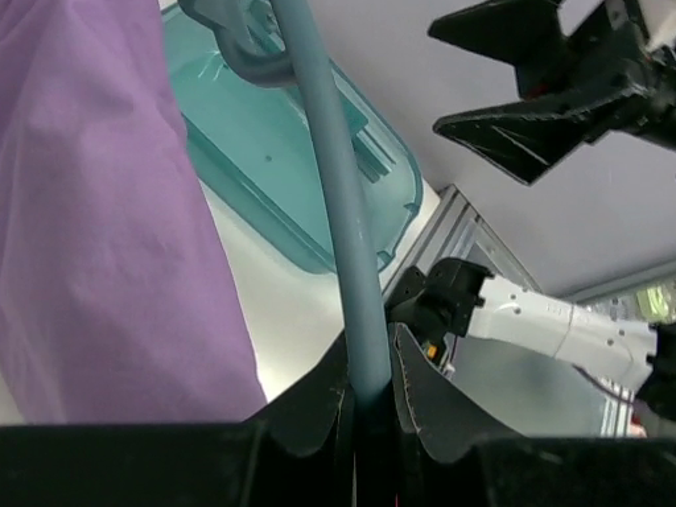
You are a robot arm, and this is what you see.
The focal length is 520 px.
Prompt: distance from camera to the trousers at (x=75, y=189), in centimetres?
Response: 18.3 centimetres.

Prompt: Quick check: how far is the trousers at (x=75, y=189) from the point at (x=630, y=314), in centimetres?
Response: 91.5 centimetres.

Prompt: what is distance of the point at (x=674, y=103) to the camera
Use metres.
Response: 0.341 metres.

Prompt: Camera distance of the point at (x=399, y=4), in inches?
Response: 29.4 inches.

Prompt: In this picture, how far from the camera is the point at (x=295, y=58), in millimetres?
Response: 105 millimetres.

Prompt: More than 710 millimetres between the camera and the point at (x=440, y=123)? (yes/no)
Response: No.

